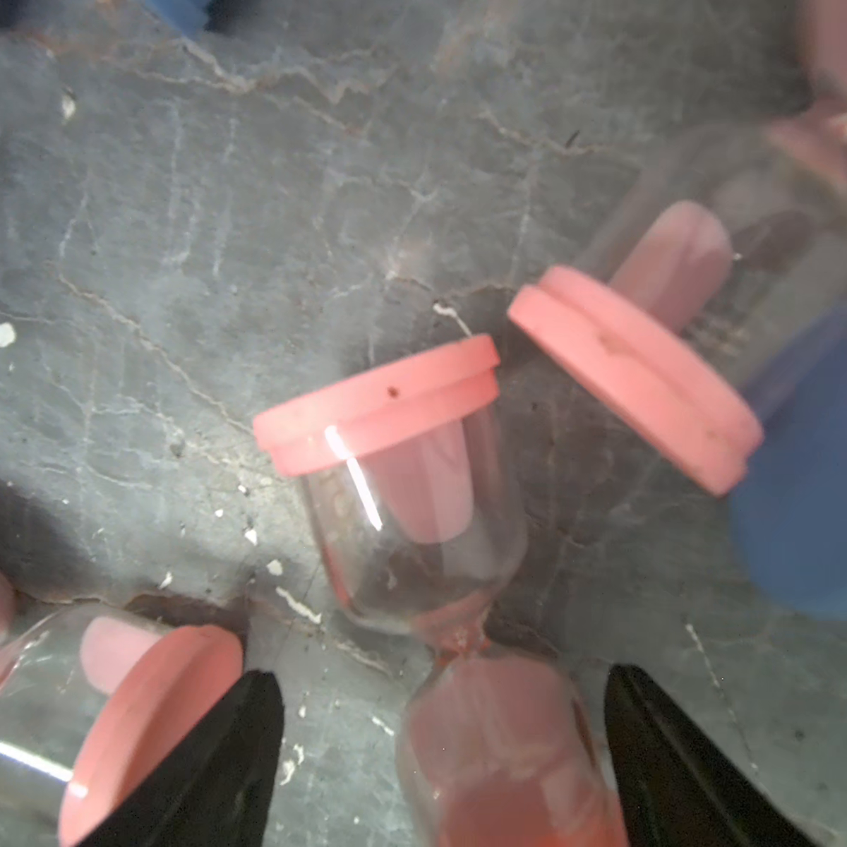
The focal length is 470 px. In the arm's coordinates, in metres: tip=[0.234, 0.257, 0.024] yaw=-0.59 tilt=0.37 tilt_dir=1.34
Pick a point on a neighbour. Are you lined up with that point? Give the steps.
Neighbour: pixel (145, 727)
Going straight down, the gripper lands at: (455, 644)
Gap right in the picture: about -0.054 m
Gap up in the picture: about -0.001 m
Picture right, in the arm's axes = (cos(yaw), sin(yaw)) = (cos(-0.59), sin(-0.59)) = (0.831, -0.556)
Picture up, in the arm's axes = (-sin(yaw), cos(yaw)) = (0.556, 0.831)
Move = gap right * picture right + gap up * picture up = -0.054 * (0.831, -0.556) + (-0.001) * (0.556, 0.831) = (-0.045, 0.029) m
New position = tip + move = (0.234, 0.257) + (-0.045, 0.029) = (0.189, 0.286) m
Distance to move = sqrt((-0.045)^2 + 0.029^2) = 0.054 m
Lined up (within 0.02 m)? 0.054 >= 0.02, so no
